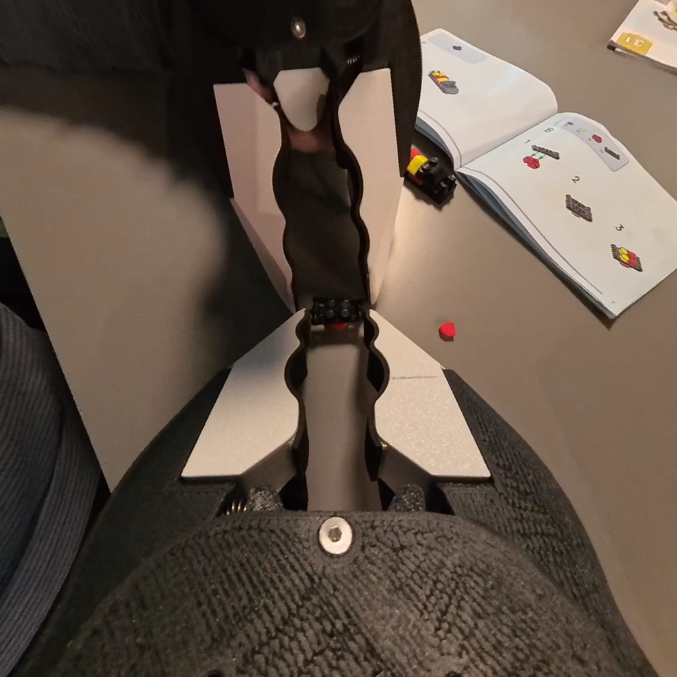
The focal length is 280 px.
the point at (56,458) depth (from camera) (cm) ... 20.9
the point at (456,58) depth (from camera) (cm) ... 23.1
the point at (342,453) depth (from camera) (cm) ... 14.2
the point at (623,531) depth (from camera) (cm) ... 13.2
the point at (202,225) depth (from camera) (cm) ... 18.5
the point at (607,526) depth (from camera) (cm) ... 13.2
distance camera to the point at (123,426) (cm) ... 14.6
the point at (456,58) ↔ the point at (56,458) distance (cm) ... 43.9
